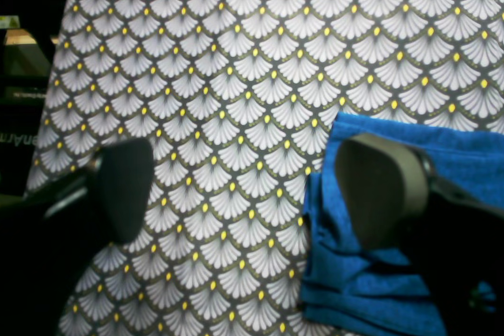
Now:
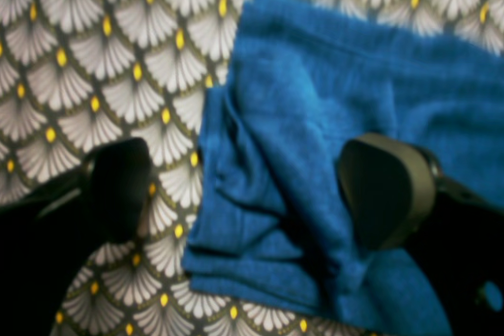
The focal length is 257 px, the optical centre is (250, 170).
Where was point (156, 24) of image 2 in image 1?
[271, 134]
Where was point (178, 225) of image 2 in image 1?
[291, 269]
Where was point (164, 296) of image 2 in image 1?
[282, 324]
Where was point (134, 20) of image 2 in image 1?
[256, 133]
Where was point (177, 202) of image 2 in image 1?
[289, 251]
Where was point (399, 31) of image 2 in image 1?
[443, 130]
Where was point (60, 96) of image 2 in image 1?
[212, 182]
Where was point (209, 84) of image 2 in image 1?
[309, 171]
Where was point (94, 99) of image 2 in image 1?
[233, 183]
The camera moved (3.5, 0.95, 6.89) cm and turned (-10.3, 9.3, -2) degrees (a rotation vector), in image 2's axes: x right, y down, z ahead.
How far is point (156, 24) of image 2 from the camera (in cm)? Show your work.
Same point in image 1: (271, 134)
Lens distortion: small
Corrected for the turn = (271, 134) rotated by (10.3, -9.3, 2) degrees = (231, 85)
Shift in x = 231 - 156 = 75 px
Pixels from centre = 231 - 250 = -19 px
Depth = (focal length * move right - pixels from centre * move ahead) / shift = (257 * 3.5 - (-19) * 6.89) / 75 = (899.5 - (-130.91)) / 75 = 1030.41 / 75 = 13.7 cm
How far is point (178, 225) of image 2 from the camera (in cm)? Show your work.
Same point in image 1: (291, 269)
Lens distortion: small
Corrected for the turn = (291, 269) rotated by (10.3, -9.3, 2) degrees = (245, 219)
Shift in x = 245 - 178 = 67 px
Pixels from centre = 245 - 250 = -5 px
Depth = (focal length * move right - pixels from centre * move ahead) / shift = (257 * 3.5 - (-5) * 6.89) / 67 = (899.5 - (-34.45)) / 67 = 933.95 / 67 = 13.9 cm
